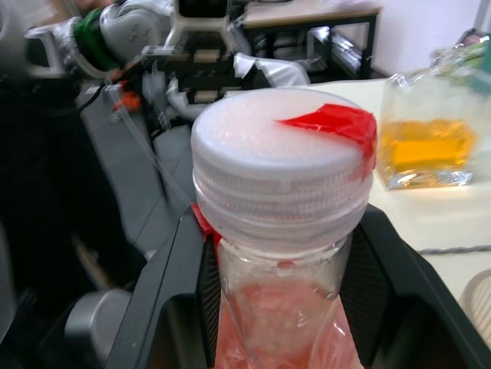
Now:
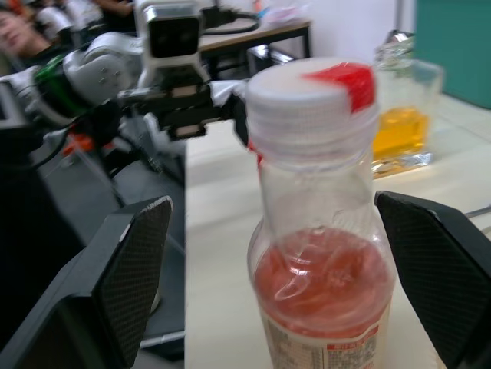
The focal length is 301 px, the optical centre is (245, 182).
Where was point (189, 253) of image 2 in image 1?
hidden
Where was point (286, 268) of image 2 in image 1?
moved
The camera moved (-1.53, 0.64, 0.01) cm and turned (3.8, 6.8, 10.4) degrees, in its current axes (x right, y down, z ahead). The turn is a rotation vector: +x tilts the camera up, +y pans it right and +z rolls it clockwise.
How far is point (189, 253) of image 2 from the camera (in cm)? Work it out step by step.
In image 1: hidden, so can't triangulate
Estimated depth ≈ 31.0 cm
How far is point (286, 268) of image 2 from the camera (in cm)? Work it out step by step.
In image 1: it moved, so can't triangulate
Estimated depth ≈ 12.2 cm
